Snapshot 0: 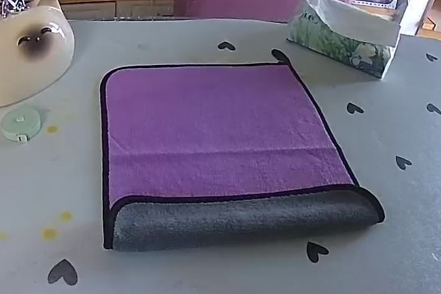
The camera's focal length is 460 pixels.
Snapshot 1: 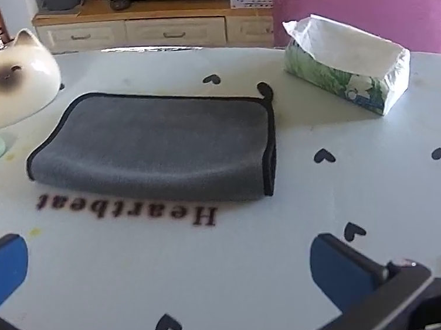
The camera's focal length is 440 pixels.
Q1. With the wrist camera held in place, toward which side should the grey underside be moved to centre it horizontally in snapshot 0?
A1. Right

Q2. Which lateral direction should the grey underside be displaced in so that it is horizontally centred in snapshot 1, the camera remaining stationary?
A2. Right

